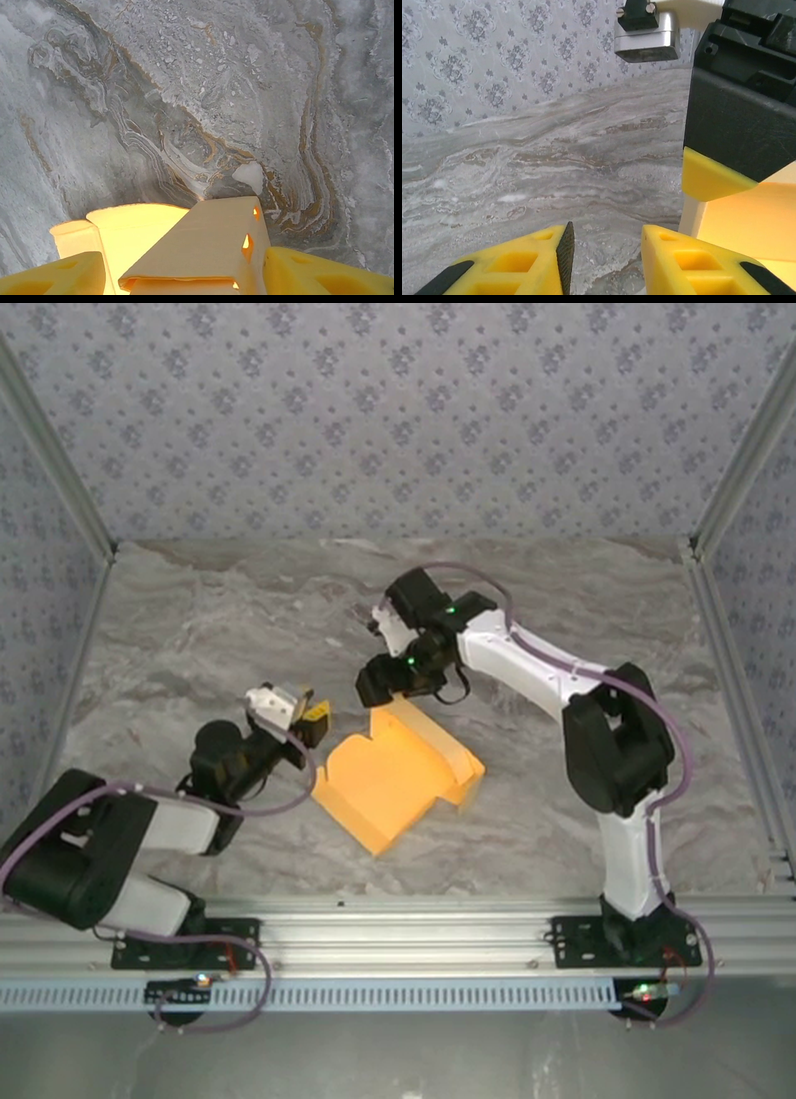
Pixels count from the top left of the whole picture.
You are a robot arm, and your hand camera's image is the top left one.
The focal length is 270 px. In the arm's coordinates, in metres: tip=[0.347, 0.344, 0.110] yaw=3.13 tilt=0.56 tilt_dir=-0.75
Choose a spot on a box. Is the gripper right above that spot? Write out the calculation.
Box: pixel (197, 246)
Spot straight below the gripper: (185, 260)
Offset right in the picture: about -0.001 m
Offset up in the picture: about -0.001 m
Picture right, in the arm's axes = (cos(yaw), sin(yaw)) = (cos(3.13), sin(3.13)) = (-1.000, 0.012)
Picture up, in the arm's axes = (-sin(yaw), cos(yaw)) = (-0.012, -1.000)
Move = offset right * picture right + offset up * picture up = -0.001 * (-1.000, 0.012) + (-0.001) * (-0.012, -1.000) = (0.001, 0.001) m
Goal = tip + move = (0.347, 0.344) + (0.001, 0.001) = (0.348, 0.345) m
Distance to move = sqrt(0.001^2 + 0.001^2) = 0.001 m
Lined up (within 0.02 m)? 0.001 < 0.02, so yes
